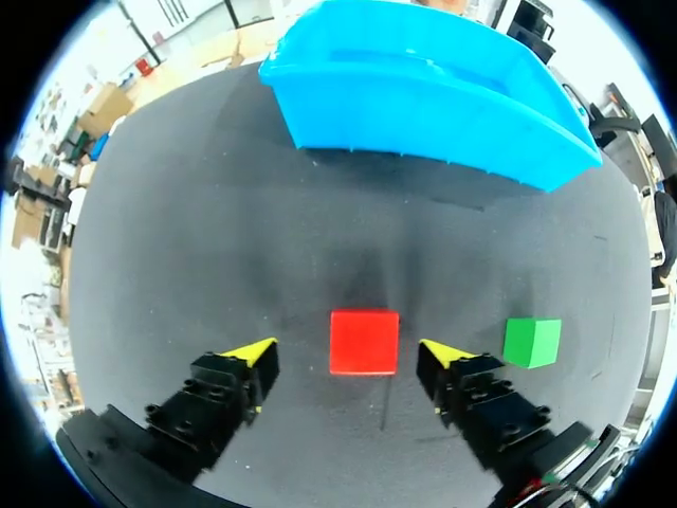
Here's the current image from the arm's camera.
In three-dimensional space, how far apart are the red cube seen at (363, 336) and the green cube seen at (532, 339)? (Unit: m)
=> About 0.102 m
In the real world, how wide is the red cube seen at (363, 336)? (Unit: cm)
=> About 2.9 cm
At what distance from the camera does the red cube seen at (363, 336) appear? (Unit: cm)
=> About 9.3 cm
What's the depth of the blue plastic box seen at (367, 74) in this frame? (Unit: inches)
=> About 2.9 in
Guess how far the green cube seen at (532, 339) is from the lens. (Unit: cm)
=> About 9.1 cm
